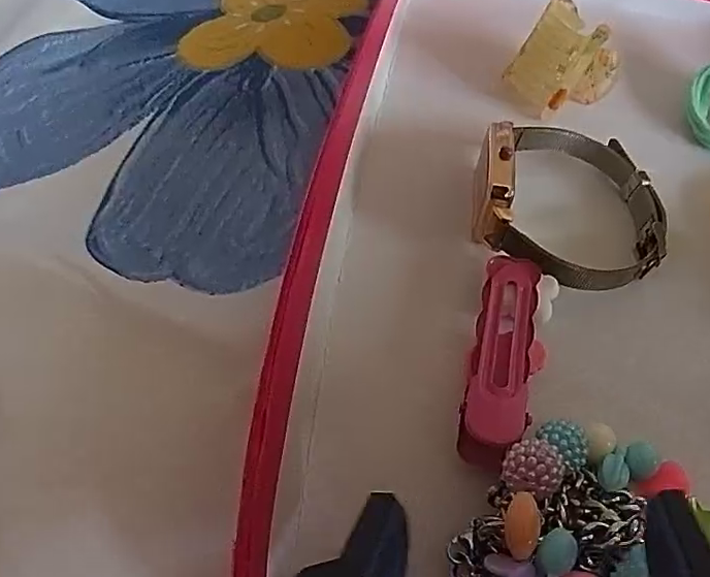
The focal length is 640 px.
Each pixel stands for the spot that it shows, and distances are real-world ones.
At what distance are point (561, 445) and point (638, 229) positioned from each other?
8.4 cm

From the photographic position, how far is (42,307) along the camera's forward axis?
0.570ft

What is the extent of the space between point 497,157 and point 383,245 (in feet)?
0.13

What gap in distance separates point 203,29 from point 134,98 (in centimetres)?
4.7

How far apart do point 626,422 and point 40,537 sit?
14.9 cm

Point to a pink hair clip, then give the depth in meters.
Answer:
(501, 363), 0.150 meters

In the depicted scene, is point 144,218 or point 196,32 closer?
point 144,218

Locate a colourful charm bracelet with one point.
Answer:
(568, 539)

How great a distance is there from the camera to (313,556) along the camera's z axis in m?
0.13

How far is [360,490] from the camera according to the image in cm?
14.0

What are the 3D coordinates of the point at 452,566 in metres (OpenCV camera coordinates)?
(0.019, 0.060, 0.128)

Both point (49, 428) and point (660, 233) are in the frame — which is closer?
point (49, 428)

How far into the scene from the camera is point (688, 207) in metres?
0.19

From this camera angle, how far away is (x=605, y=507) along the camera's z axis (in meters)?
0.13

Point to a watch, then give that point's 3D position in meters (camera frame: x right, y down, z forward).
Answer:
(568, 219), at (0.064, -0.022, 0.187)

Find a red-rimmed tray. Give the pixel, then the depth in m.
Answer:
(284, 363), 0.140 m

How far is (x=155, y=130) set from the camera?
0.23 m

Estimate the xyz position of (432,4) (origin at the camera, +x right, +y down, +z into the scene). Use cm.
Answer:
(2.8, -12.3, 25.7)

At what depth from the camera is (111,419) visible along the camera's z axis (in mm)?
153

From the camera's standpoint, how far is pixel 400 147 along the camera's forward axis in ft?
0.68

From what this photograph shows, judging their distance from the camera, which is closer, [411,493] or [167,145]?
[411,493]
